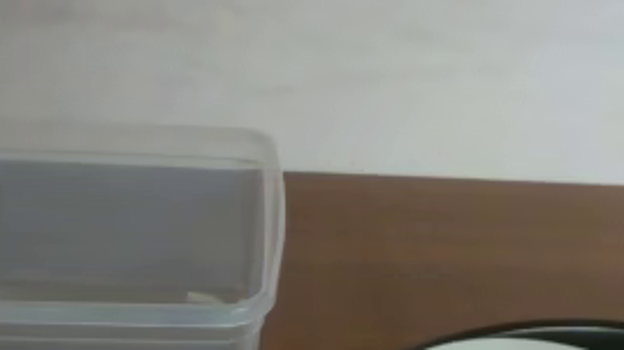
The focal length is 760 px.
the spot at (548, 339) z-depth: 40.3 cm
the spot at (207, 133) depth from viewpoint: 61.5 cm
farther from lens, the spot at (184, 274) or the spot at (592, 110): the spot at (592, 110)
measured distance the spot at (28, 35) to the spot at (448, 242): 34.9 cm
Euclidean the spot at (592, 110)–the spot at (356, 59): 19.7 cm
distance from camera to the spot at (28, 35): 58.2 cm
